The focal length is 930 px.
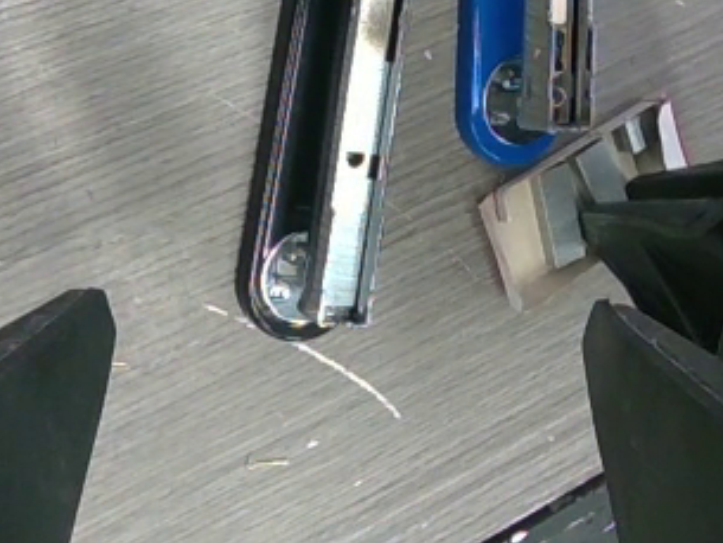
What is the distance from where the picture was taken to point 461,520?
0.334 m

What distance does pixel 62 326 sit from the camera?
4.98 inches

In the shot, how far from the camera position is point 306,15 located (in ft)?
0.836

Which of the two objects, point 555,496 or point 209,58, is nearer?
point 209,58

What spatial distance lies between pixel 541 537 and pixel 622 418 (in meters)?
0.237

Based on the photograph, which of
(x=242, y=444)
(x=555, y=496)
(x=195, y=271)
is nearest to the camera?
(x=195, y=271)

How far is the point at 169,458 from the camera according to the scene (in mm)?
283

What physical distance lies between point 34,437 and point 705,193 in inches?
8.91

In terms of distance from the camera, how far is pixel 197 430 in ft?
0.933

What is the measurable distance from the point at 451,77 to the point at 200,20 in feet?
0.267

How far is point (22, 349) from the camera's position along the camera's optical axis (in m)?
0.114

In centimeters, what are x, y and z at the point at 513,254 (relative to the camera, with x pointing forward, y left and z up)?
(31.4, -5.1, 0.6)

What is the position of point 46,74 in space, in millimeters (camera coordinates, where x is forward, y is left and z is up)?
(241, 83, 52)

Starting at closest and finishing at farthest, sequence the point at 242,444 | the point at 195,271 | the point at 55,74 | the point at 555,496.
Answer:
1. the point at 55,74
2. the point at 195,271
3. the point at 242,444
4. the point at 555,496

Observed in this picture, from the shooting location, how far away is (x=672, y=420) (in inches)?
4.31

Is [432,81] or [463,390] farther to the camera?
[463,390]

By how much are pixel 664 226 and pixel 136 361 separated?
15.7 centimetres

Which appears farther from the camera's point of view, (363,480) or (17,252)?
(363,480)

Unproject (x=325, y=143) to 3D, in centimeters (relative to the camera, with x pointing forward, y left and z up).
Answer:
(25.1, 1.0, 3.5)

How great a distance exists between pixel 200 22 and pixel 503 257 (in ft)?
0.417

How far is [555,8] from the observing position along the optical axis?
26.6 centimetres

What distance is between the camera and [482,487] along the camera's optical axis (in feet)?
1.097

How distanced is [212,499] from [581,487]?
5.68 inches
